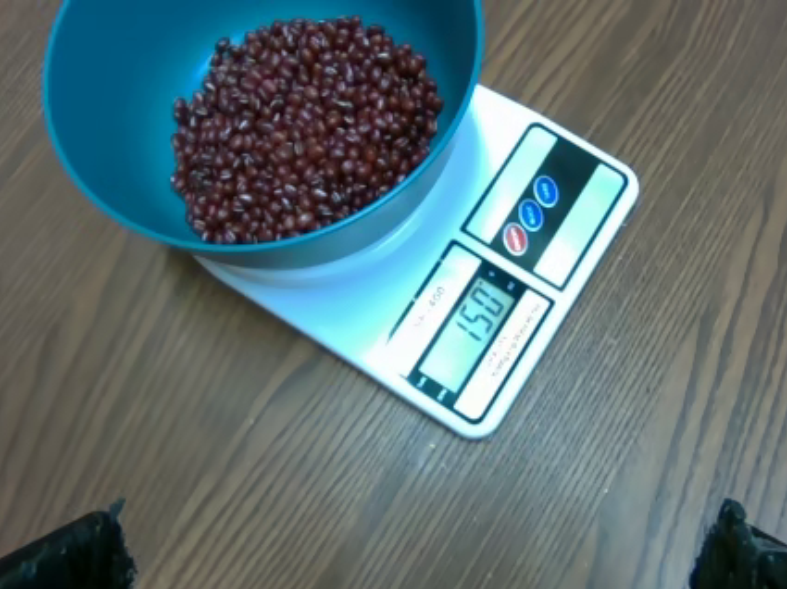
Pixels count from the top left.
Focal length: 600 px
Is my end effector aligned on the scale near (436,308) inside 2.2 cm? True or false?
False.
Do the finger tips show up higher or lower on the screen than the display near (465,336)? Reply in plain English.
The finger tips are lower in the image.
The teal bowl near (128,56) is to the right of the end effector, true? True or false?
False.
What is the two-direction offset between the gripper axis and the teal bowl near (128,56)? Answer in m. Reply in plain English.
Aligning the claw with the teal bowl near (128,56) in the gripper's frame takes 0.129 m to the left and 0.067 m up.
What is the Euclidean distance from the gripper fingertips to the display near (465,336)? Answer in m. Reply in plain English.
The straight-line distance between the gripper tips and the display near (465,336) is 0.183 m.
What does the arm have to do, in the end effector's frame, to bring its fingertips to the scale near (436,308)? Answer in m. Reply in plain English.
Measured from the fingertips in the gripper frame, the scale near (436,308) lies 0.006 m to the right, 0.038 m down and 0.183 m forward.
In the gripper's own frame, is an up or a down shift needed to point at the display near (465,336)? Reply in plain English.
To aim directly at the display near (465,336), the end effector must shift, in its own frame, down.
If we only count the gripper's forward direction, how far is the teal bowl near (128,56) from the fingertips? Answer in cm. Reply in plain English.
The along-axis distance from the fingertips to the teal bowl near (128,56) works out to 21.6 cm.
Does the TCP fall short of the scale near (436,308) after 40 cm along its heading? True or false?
False.
